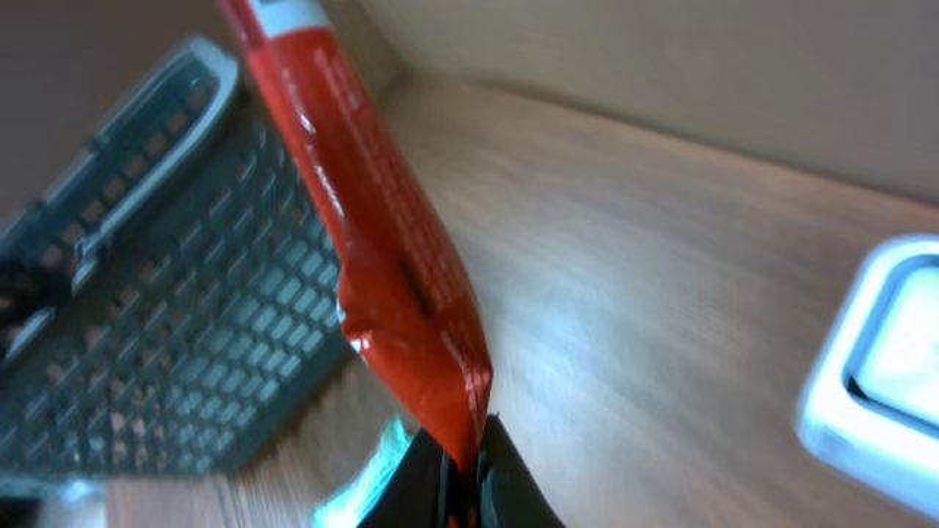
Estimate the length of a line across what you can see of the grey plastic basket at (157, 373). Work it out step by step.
True span ≈ 42.5 cm
Opposite edges: (142, 86), (178, 475)
Span in pixels = √((178 − 142)² + (475 − 86)²) = 391 px
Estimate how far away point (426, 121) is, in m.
0.70
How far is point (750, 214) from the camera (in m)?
0.39
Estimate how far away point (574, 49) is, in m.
0.47
